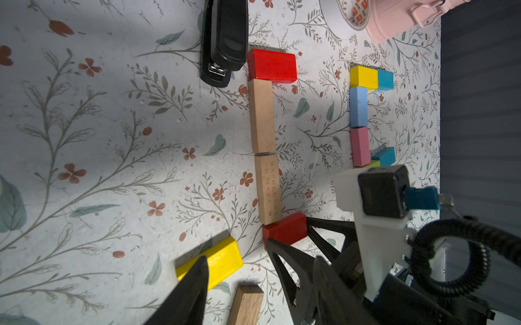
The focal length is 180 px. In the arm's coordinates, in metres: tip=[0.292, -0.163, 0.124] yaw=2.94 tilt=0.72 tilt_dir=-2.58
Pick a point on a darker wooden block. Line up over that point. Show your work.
Darker wooden block: pixel (245, 304)
Where the gripper would land: (204, 215)
Error right in the image ~ 0.042 m
Error up in the image ~ -0.095 m
Image right, in the arm's axes = (cos(yaw), sin(yaw)) = (cos(2.94), sin(2.94)) = (-0.980, 0.200)
Image up, in the arm's axes = (-sin(yaw), cos(yaw)) = (-0.200, -0.980)
Move = error right * image right + error up * image up = 0.042 * (-0.980, 0.200) + (-0.095) * (-0.200, -0.980) = (-0.022, 0.102) m
Target = tip + move = (0.292, -0.163) + (-0.022, 0.102) = (0.270, -0.061) m
Distance to move = sqrt((-0.022)**2 + 0.102**2) = 0.104 m
Lined up already (within 0.02 m)? 0.104 >= 0.02, so no
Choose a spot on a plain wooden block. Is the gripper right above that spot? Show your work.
Plain wooden block: pixel (262, 115)
Where the gripper would land: (204, 215)
Error right in the image ~ 0.059 m
Error up in the image ~ 0.099 m
Image right, in the arm's axes = (cos(yaw), sin(yaw)) = (cos(2.94), sin(2.94)) = (-0.980, 0.200)
Image up, in the arm's axes = (-sin(yaw), cos(yaw)) = (-0.200, -0.980)
Move = error right * image right + error up * image up = 0.059 * (-0.980, 0.200) + 0.099 * (-0.200, -0.980) = (-0.078, -0.085) m
Target = tip + move = (0.292, -0.163) + (-0.078, -0.085) = (0.214, -0.248) m
Distance to move = sqrt((-0.078)**2 + (-0.085)**2) = 0.115 m
Lined up (within 0.02 m)? 0.115 >= 0.02, so no
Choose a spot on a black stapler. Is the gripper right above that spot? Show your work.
Black stapler: pixel (224, 42)
Where the gripper would land: (204, 215)
Error right in the image ~ 0.002 m
Error up in the image ~ 0.139 m
Image right, in the arm's axes = (cos(yaw), sin(yaw)) = (cos(2.94), sin(2.94)) = (-0.980, 0.200)
Image up, in the arm's axes = (-sin(yaw), cos(yaw)) = (-0.200, -0.980)
Move = error right * image right + error up * image up = 0.002 * (-0.980, 0.200) + 0.139 * (-0.200, -0.980) = (-0.030, -0.136) m
Target = tip + move = (0.292, -0.163) + (-0.030, -0.136) = (0.262, -0.299) m
Distance to move = sqrt((-0.030)**2 + (-0.136)**2) = 0.139 m
Lined up (within 0.02 m)? 0.139 >= 0.02, so no
